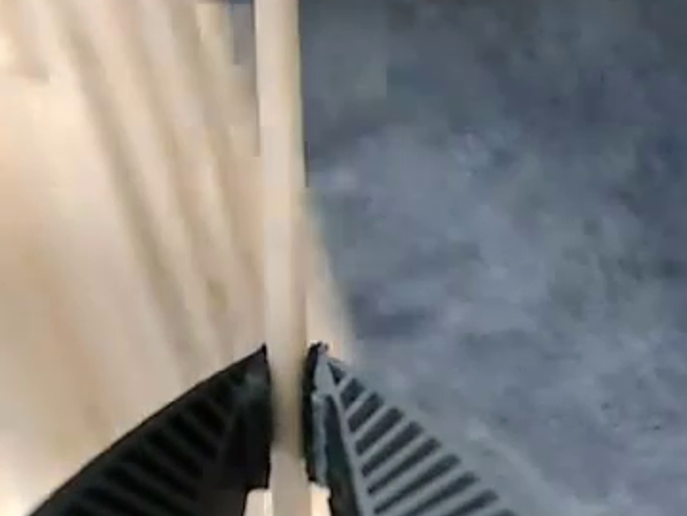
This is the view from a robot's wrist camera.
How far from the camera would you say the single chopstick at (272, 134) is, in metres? About 0.127 metres.
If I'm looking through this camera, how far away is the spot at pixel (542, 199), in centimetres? About 12.9 centimetres.
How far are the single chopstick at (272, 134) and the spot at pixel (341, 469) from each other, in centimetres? About 5.0 centimetres.
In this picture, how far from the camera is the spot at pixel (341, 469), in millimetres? About 108 millimetres.
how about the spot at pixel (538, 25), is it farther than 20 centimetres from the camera No.
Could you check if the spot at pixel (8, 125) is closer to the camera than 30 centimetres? Yes.
